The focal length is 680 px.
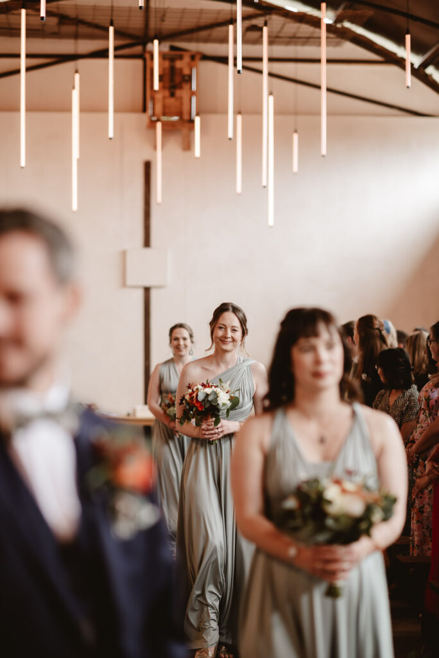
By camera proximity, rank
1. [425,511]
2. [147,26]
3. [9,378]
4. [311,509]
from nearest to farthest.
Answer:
1. [9,378]
2. [311,509]
3. [425,511]
4. [147,26]

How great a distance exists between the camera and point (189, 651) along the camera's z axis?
3.99 m

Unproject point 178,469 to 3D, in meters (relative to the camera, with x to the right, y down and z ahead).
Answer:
(-0.41, 1.39, 6.71)

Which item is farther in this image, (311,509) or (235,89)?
(235,89)

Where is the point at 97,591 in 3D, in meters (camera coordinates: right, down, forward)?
(-0.20, 0.42, 1.10)

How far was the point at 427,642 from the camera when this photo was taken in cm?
423

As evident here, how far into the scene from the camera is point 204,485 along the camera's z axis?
436 cm

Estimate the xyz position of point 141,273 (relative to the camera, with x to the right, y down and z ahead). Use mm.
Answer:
(-1196, -851, 10406)

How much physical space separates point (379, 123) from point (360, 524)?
9.79 meters

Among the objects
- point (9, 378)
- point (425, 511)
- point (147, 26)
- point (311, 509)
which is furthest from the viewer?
point (147, 26)

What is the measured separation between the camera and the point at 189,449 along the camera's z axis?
4.54 m

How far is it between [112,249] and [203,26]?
3581 mm

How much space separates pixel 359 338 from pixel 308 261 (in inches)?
193

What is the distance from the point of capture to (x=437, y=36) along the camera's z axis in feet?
26.9

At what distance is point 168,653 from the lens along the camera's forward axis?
46.3 inches

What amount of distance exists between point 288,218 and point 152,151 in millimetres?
2349

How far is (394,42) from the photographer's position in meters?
9.17

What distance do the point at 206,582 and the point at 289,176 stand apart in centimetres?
759

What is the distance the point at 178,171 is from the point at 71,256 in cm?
963

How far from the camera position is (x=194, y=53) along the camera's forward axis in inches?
391

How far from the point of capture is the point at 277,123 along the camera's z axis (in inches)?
414

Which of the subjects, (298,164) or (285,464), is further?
(298,164)

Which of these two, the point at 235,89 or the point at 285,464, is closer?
the point at 285,464
